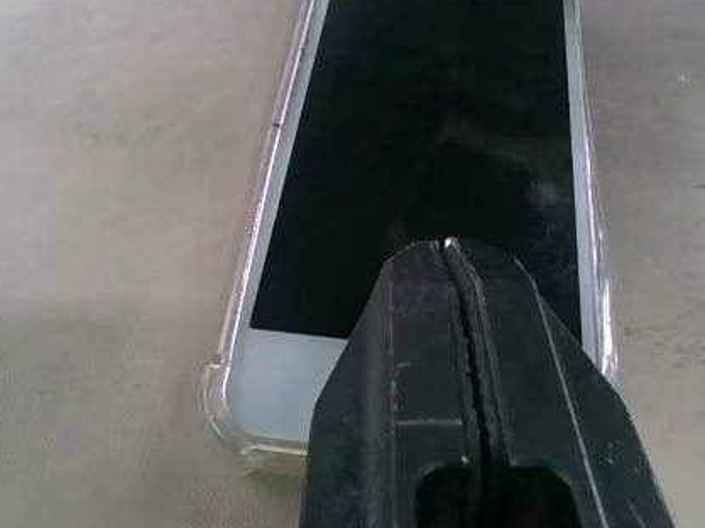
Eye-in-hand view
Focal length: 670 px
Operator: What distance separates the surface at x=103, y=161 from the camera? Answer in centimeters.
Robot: 12.1 cm.
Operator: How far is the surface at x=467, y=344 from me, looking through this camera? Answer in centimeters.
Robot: The surface at x=467, y=344 sits about 6.9 cm away.
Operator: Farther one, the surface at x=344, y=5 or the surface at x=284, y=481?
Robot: That would be the surface at x=344, y=5.
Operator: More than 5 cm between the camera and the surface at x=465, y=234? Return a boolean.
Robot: True
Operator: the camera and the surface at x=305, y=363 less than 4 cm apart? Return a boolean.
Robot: False
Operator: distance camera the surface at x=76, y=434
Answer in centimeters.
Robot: Maybe 9.6 cm.
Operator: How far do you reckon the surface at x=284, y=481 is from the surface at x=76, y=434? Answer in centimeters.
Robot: 3.0 cm or so.
